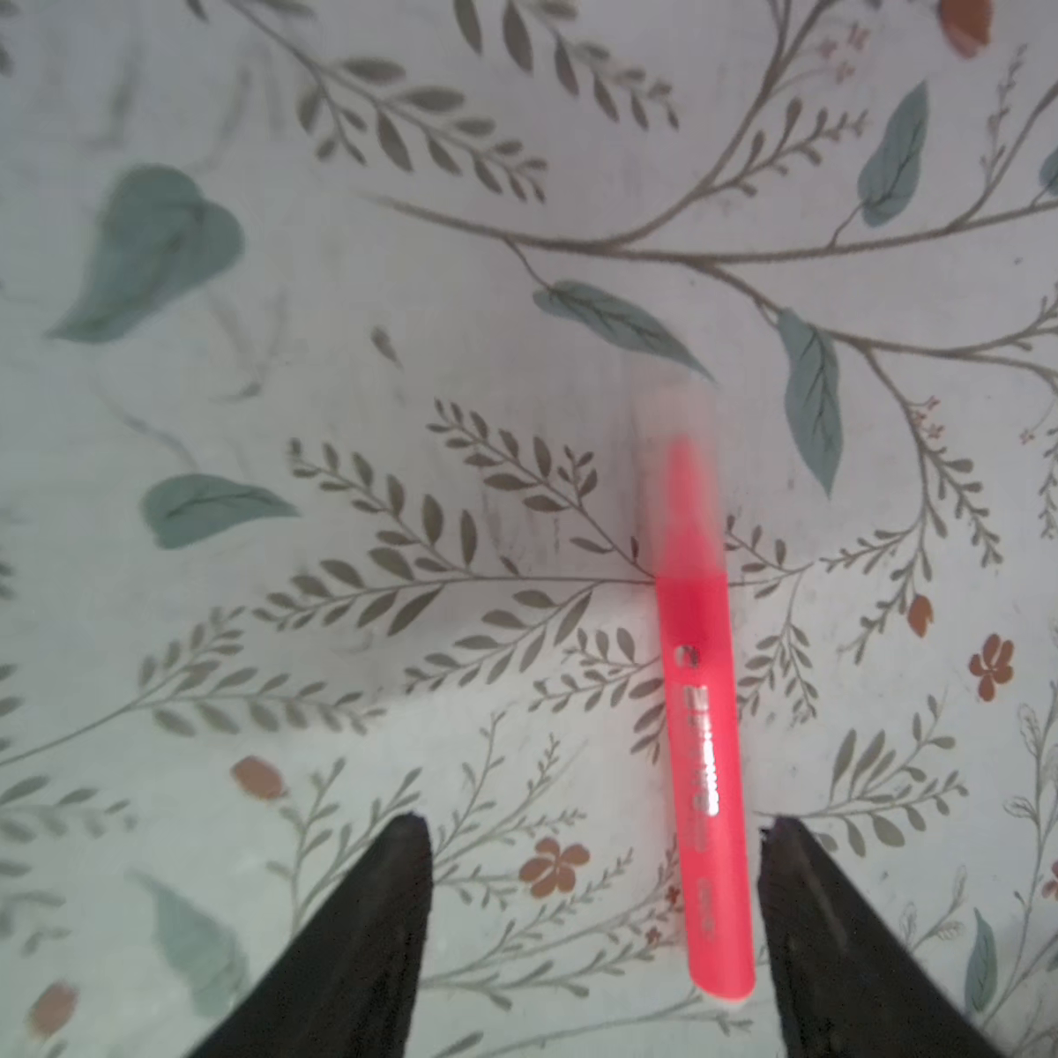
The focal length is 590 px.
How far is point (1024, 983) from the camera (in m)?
0.186
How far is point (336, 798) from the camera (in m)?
0.116
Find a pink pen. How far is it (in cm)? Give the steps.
Location: (688, 560)
Opposite edges: (676, 432), (728, 1001)
Size in the image = sqrt((728 - 676)^2 + (1001 - 432)^2) = 571 px
True size ≈ 12.0 cm
Distance from the camera = focal length * true size / size in the image = 590 * 12.0 / 571 = 12.4 cm
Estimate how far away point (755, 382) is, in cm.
13.0
